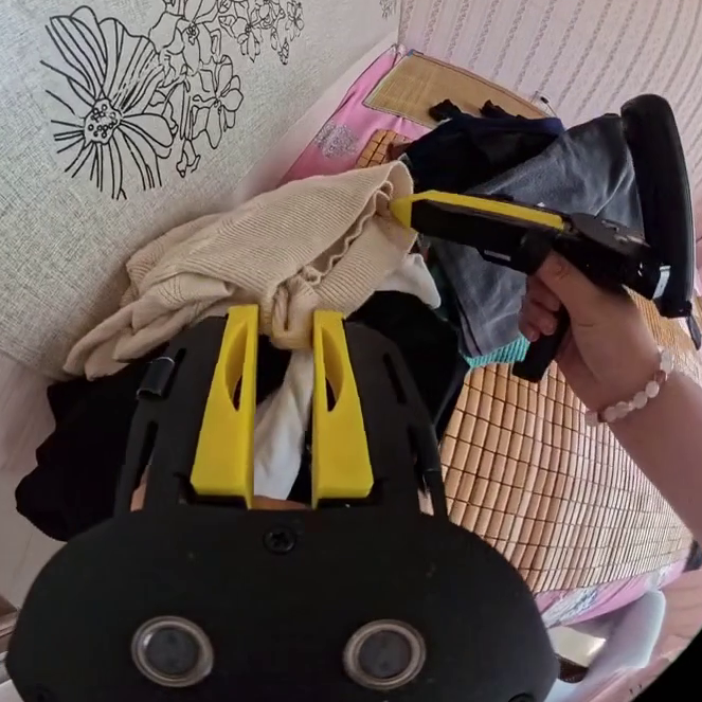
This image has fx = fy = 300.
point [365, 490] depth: 3in
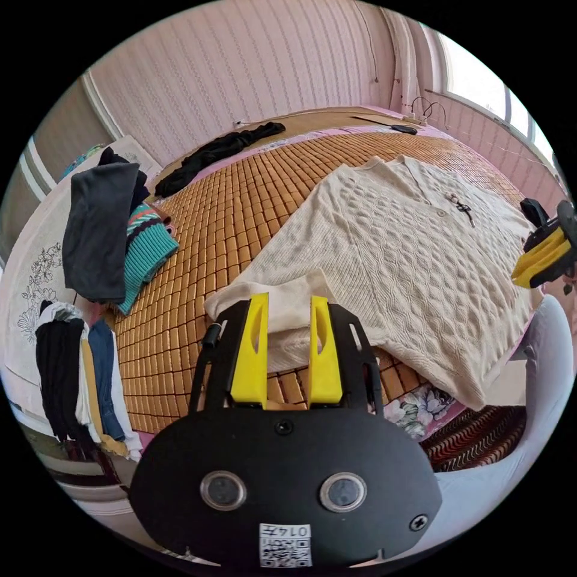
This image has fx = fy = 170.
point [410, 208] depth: 12in
